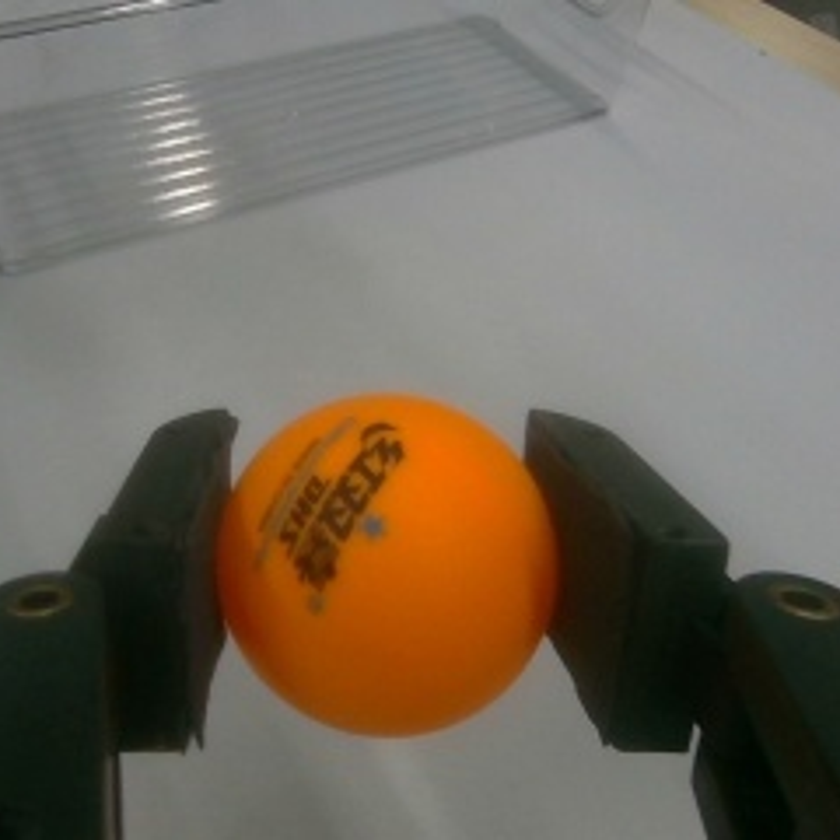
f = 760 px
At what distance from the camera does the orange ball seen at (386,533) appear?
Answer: Looks like 7.4 cm.
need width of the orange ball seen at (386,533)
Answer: Something like 3.7 cm.
